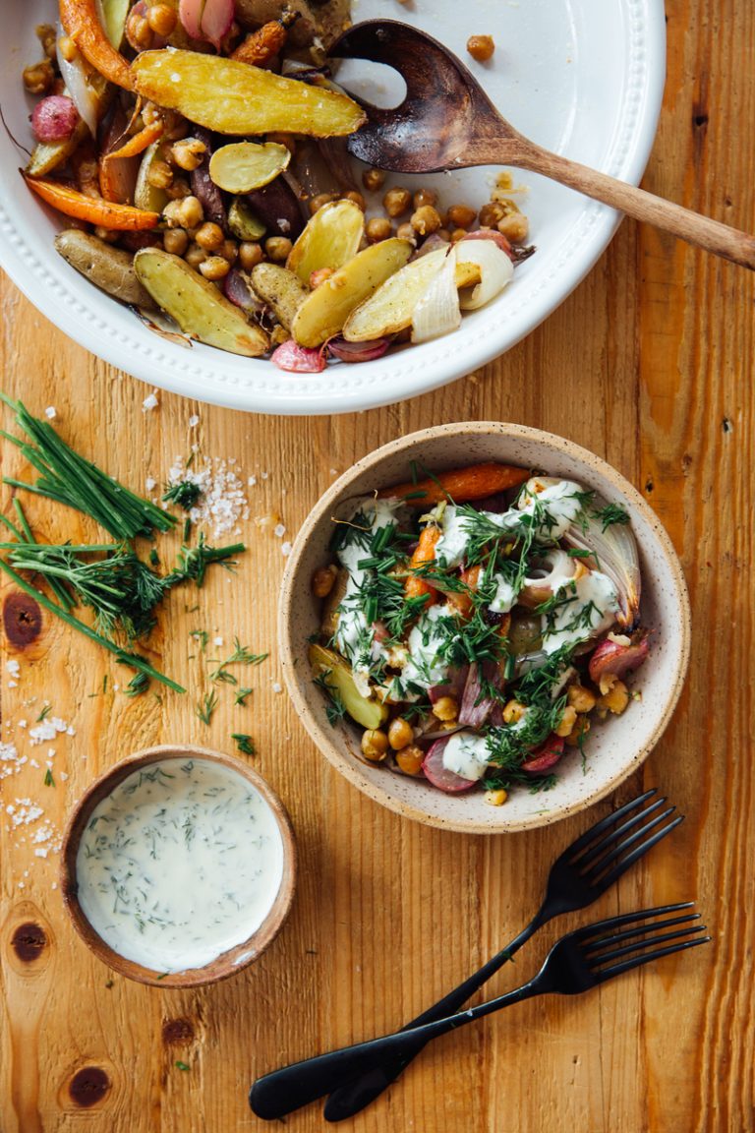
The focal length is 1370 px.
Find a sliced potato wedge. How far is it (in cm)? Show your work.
Pixel: (240, 96)
Opposite edges: (132, 72), (363, 121)
Size in the image = sqrt((363 - 132)^2 + (121 - 72)^2) = 236 px
Real size ≈ 8.9 cm
Distance = focal length * real size / size in the image = 1370 * 8.9 / 236 = 51.7 cm
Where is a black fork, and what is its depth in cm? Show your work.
Pixel: (554, 977)
Opposite edges: (249, 1103), (697, 916)
Size in the image = sqrt((697 - 249)^2 + (1103 - 916)^2) = 485 px
Real size ≈ 20.4 cm
Distance = focal length * real size / size in the image = 1370 * 20.4 / 485 = 57.6 cm
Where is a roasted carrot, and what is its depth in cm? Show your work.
Pixel: (460, 485)
Opposite edges: (379, 495), (529, 474)
Size in the image = sqrt((529 - 379)^2 + (495 - 474)^2) = 151 px
Real size ≈ 6.0 cm
Distance = focal length * real size / size in the image = 1370 * 6.0 / 151 = 54.4 cm
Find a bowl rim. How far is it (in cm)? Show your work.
Pixel: (478, 432)
Opposite edges: (301, 721), (655, 516)
Size in the image = sqrt((655 - 301)^2 + (721 - 516)^2) = 409 px
Real size ≈ 15.4 cm
Distance = focal length * real size / size in the image = 1370 * 15.4 / 409 = 51.6 cm
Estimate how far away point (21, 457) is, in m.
0.589
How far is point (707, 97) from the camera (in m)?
0.582
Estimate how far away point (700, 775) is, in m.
0.590
